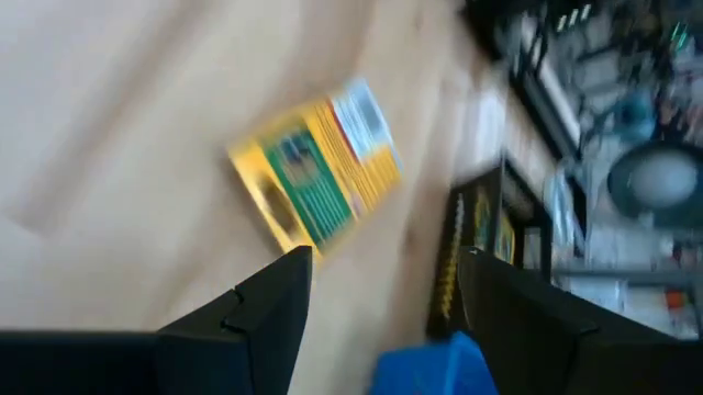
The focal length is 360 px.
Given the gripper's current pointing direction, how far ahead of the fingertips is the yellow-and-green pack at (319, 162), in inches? 3.8 in
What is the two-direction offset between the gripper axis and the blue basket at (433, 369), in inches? right 1.2 in; down 3.5 in
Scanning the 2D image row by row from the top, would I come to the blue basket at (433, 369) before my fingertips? no
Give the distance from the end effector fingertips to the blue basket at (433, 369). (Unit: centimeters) 10.3 cm
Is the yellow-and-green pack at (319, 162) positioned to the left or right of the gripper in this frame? left
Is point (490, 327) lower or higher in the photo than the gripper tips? lower
